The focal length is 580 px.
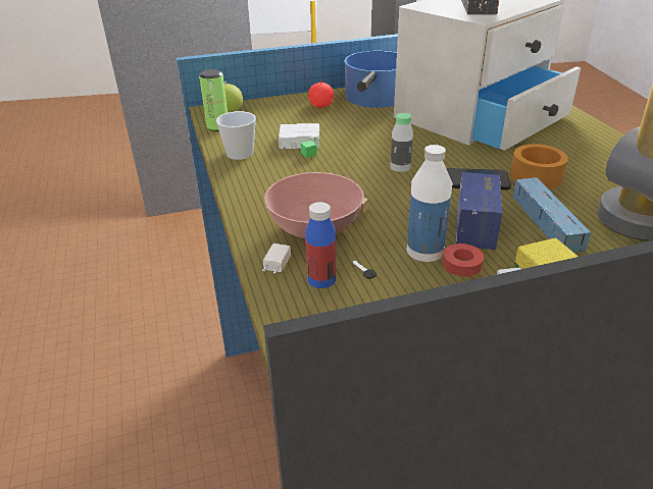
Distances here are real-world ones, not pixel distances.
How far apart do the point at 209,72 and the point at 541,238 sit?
2.664ft

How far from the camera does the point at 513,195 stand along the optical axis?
1.11 metres

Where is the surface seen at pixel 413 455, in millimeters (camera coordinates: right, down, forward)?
(123, 299, 823)

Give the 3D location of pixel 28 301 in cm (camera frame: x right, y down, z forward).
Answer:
(-120.1, 22.8, 234.3)

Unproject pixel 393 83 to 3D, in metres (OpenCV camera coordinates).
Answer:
(0.168, -0.406, 1.461)

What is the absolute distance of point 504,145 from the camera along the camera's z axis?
49.20 inches

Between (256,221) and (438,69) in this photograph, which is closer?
(256,221)

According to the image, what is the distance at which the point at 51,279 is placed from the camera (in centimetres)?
245.5

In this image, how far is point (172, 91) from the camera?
8.355 feet

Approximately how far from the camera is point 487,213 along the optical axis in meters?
0.94

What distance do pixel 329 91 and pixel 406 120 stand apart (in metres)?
0.38

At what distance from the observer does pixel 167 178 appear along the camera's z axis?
9.072 ft

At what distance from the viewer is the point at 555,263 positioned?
0.71m

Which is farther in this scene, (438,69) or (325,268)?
(438,69)

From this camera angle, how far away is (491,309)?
696 millimetres

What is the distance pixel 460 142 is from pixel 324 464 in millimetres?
815

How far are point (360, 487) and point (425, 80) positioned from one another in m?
0.89

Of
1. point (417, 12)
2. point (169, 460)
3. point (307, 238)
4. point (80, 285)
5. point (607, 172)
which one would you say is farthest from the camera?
point (80, 285)

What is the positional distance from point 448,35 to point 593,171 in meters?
0.41

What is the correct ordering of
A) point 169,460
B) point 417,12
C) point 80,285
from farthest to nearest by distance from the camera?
point 80,285
point 169,460
point 417,12

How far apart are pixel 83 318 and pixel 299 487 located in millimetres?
1727

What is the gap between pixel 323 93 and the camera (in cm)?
145.6

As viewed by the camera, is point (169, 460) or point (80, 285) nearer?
point (169, 460)
